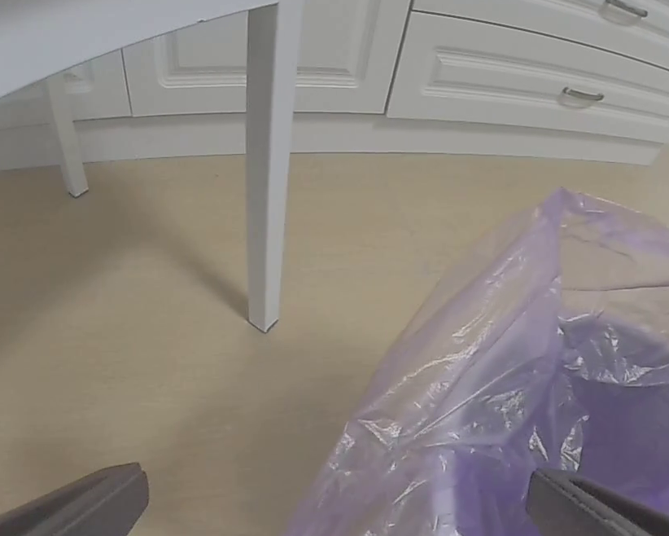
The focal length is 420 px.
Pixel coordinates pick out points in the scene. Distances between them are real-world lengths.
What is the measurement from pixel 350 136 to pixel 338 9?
22.7cm

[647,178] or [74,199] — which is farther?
[647,178]

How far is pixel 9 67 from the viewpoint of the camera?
0.12 m

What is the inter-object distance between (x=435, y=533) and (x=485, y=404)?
56 mm

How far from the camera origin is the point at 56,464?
0.34 m

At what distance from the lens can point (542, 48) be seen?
2.037 ft

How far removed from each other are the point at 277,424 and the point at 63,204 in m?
0.46

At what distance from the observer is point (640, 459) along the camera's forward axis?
220mm

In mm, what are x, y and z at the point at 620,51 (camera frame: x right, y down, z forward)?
(538, -406, 645)

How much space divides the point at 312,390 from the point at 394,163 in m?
0.46

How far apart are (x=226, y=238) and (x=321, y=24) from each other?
32.7 cm

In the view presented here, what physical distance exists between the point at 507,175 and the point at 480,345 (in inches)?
27.97

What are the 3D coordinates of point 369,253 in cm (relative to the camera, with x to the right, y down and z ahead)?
(4.9, -2.0, 58.7)

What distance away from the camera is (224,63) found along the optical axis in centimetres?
55.4

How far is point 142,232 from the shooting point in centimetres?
55.0

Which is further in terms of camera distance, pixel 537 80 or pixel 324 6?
pixel 537 80

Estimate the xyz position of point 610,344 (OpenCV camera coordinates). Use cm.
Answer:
(17.6, 4.9, 23.7)

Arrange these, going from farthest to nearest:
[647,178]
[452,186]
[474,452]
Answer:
1. [647,178]
2. [452,186]
3. [474,452]

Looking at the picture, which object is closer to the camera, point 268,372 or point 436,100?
point 268,372

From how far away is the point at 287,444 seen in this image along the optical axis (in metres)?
0.40

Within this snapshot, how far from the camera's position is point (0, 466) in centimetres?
32.4

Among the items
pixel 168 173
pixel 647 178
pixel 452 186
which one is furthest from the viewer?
pixel 647 178

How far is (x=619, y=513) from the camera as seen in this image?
6.1cm
